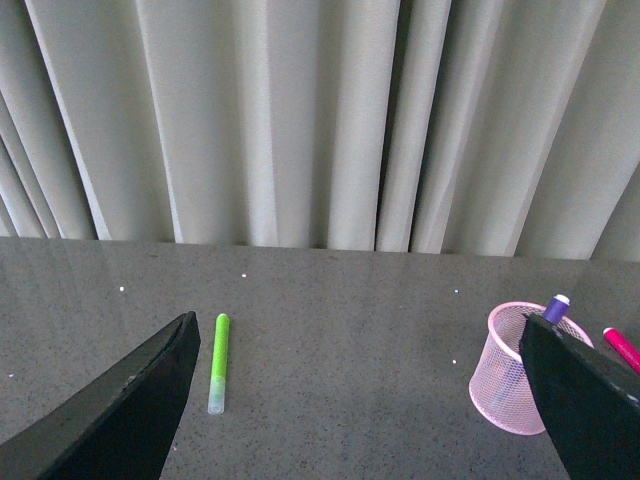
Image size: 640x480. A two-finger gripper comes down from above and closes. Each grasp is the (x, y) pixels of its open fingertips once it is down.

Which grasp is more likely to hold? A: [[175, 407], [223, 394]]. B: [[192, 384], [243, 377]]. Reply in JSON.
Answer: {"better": "B", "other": "finger_hits_object"}

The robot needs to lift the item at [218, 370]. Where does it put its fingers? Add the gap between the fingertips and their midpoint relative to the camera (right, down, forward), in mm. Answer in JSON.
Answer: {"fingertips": [[203, 362], [237, 360]], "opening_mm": 37, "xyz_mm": [-111, 130, 446]}

